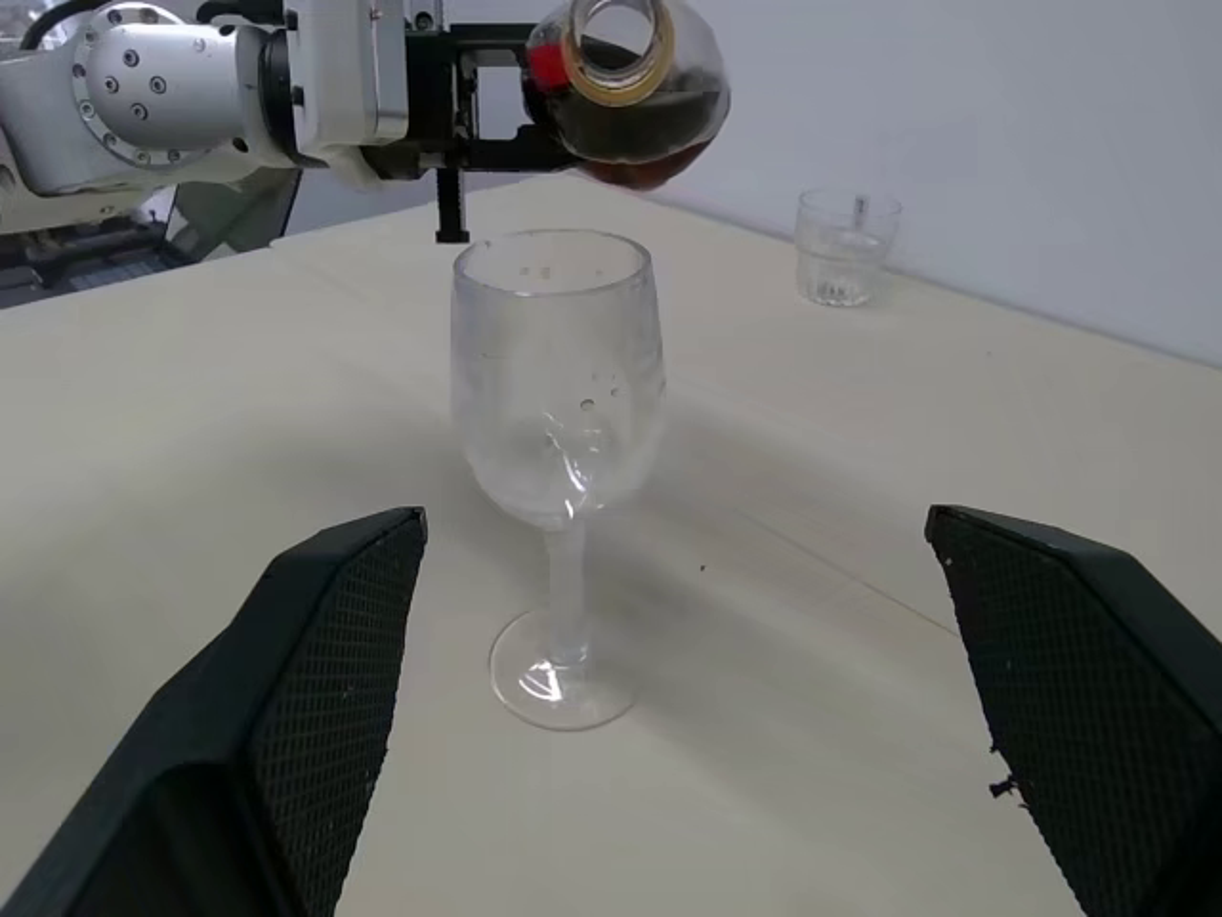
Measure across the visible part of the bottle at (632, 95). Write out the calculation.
Actual size ≈ 7.0 cm
Opposite edges: (526, 95), (730, 95)
Apparent size = 730 - 526 = 204 px
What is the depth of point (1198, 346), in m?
0.55
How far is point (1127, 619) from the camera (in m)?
0.07
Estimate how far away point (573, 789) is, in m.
0.28
